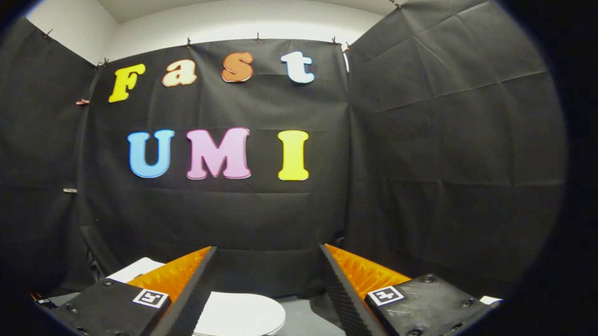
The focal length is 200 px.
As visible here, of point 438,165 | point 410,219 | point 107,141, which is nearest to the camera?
point 438,165

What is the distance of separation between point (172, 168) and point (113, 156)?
0.503m

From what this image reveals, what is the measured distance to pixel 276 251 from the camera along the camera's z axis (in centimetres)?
112.5

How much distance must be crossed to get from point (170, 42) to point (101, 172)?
1.279 meters

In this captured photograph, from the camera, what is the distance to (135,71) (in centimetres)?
94.3

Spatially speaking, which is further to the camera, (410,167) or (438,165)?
(410,167)

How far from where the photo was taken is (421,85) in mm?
714

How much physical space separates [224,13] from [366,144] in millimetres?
1733

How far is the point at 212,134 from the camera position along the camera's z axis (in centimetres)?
106.9

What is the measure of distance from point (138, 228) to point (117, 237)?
0.878 ft

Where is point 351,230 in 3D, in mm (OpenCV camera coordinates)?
(323, 429, 1136)

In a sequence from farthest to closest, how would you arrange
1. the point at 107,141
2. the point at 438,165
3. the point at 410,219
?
the point at 107,141
the point at 410,219
the point at 438,165

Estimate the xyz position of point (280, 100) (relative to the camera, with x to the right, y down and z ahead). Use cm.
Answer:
(-9.9, -46.2, 114.5)

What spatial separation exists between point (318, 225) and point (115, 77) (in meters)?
1.918

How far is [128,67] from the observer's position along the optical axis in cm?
92.1

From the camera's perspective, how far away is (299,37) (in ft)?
4.145

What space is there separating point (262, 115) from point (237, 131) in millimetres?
174

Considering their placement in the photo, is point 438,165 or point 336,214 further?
point 336,214

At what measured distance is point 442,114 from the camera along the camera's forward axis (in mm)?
642

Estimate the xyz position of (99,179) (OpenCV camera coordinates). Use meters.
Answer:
(-1.352, 0.121, 0.879)

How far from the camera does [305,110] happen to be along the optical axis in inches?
45.85

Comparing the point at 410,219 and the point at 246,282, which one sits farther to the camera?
the point at 246,282

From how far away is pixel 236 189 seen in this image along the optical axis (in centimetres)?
108.4
